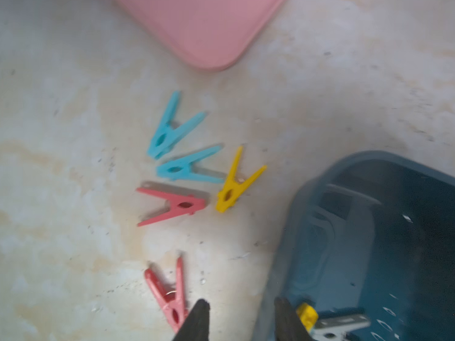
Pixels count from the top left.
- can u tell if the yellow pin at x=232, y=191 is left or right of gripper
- Confirmed: left.
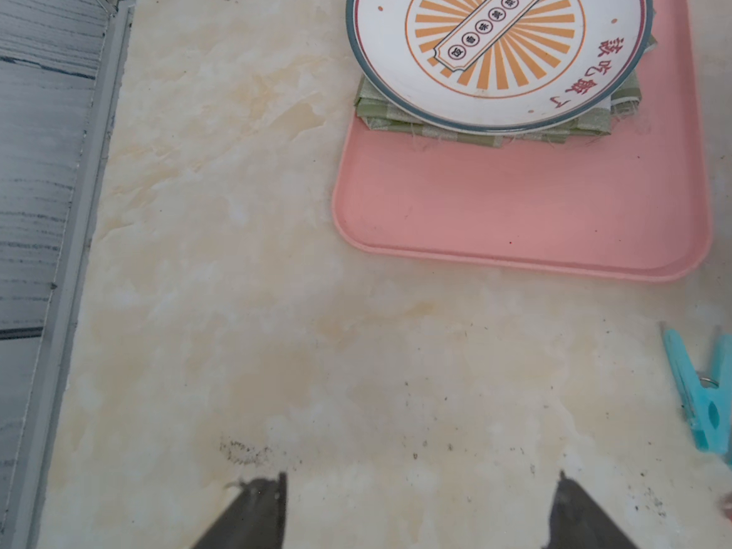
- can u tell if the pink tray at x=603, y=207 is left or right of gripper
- Confirmed: right.
